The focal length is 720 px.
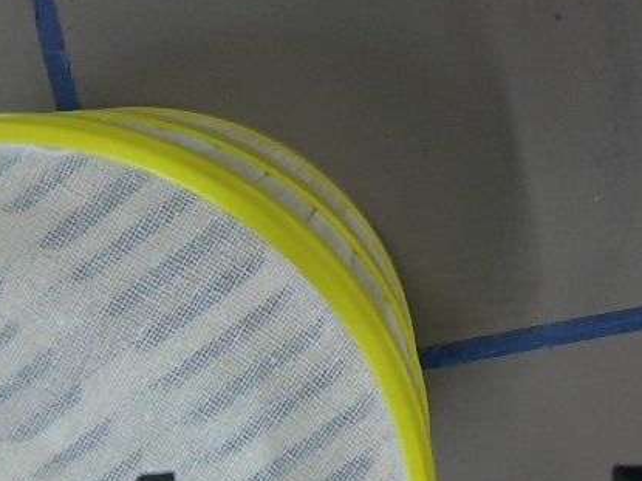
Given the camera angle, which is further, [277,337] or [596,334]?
[596,334]

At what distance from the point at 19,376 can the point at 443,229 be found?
0.545 ft

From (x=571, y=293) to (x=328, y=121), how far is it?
12.3 cm

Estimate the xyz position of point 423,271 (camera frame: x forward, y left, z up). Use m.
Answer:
(0.298, -0.042, -0.013)

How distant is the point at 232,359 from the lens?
21.9cm

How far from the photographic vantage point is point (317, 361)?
216 mm

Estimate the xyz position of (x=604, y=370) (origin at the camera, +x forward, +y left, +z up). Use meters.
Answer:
(0.301, -0.119, -0.055)

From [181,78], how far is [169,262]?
0.106 metres

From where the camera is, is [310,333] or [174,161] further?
[310,333]

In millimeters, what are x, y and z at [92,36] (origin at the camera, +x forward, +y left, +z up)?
(290, 92, 82)

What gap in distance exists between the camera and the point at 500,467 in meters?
0.312

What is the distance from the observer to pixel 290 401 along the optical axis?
21.9cm

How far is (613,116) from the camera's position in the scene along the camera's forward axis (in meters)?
0.282

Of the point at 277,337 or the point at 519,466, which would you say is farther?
the point at 519,466

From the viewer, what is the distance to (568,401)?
0.305m

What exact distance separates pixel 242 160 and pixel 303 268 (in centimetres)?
5.4

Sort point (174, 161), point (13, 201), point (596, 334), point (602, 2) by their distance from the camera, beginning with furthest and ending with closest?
point (596, 334), point (602, 2), point (13, 201), point (174, 161)

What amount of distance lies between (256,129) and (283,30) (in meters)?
0.041

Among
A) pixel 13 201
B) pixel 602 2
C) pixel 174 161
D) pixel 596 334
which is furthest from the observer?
pixel 596 334

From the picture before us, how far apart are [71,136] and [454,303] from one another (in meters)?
0.177

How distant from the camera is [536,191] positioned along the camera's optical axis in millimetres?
289

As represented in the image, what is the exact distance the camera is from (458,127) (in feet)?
0.941

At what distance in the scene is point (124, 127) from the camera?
0.179 metres
